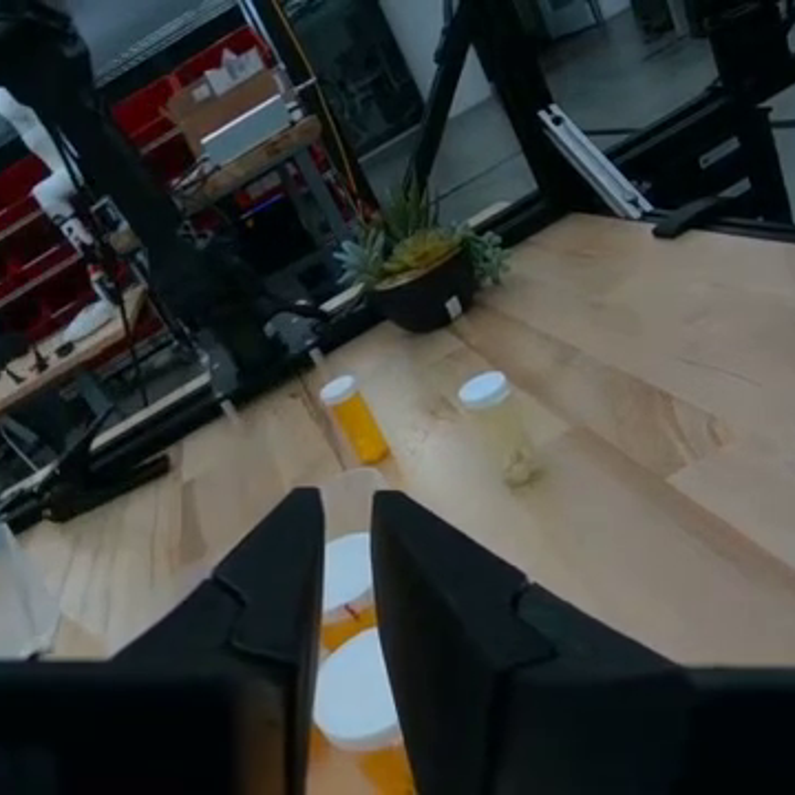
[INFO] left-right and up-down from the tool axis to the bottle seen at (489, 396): 9.3 cm to the right, 7.1 cm down
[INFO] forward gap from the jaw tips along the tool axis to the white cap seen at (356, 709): 8.1 cm
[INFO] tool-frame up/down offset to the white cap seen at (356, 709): 11.1 cm down
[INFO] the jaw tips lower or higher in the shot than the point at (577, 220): lower
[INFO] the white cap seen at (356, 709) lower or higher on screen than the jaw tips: lower
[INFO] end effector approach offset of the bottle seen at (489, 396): 26.6 cm
